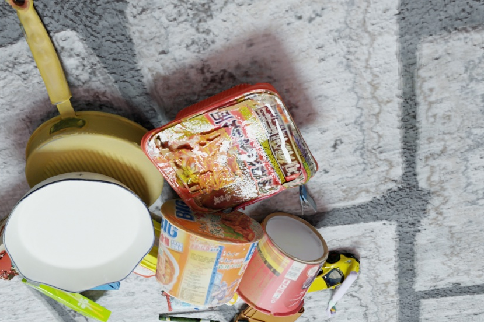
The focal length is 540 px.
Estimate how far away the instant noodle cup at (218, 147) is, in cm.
68.9
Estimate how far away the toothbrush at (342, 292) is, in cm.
93.2
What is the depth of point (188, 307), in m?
1.00
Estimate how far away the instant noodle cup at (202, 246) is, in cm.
77.5
